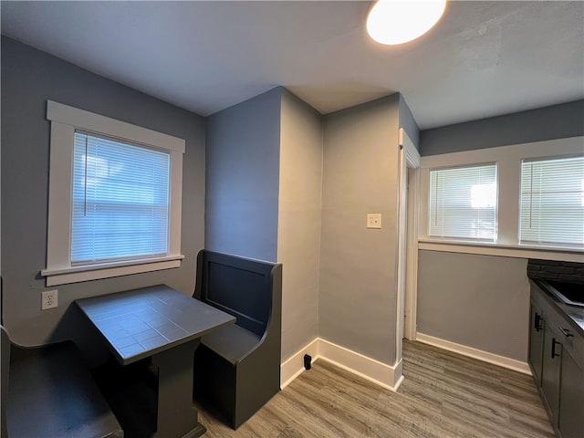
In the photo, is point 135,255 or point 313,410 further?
point 135,255

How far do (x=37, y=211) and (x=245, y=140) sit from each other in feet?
5.17

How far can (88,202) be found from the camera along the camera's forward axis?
69.9 inches

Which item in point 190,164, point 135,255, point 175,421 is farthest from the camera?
point 190,164

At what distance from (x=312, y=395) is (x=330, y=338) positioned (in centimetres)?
56

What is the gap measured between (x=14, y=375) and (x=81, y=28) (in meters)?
2.00

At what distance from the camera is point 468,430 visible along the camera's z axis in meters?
1.52

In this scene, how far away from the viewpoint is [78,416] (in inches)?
40.9

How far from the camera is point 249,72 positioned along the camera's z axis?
5.62 ft

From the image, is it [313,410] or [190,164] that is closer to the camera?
[313,410]

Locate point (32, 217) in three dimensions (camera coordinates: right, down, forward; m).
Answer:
(-1.74, -0.01, 1.53)

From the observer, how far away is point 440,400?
177cm

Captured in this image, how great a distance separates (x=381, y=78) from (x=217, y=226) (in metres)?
1.96

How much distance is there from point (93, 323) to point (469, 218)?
11.0ft

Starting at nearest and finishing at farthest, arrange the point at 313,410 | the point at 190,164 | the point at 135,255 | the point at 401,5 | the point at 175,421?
the point at 401,5 < the point at 175,421 < the point at 313,410 < the point at 135,255 < the point at 190,164

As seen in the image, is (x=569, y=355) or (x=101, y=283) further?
(x=101, y=283)

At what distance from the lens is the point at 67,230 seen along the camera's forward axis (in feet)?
5.45

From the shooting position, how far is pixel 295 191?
2.04 metres

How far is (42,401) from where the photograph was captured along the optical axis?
1.10m

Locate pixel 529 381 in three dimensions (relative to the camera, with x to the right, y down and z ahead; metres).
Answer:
(2.07, 1.42, 1.99)

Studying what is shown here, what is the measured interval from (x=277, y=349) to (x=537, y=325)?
2.14 m

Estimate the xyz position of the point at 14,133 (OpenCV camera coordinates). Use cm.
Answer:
(-177, -54, 146)

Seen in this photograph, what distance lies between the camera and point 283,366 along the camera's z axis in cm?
192
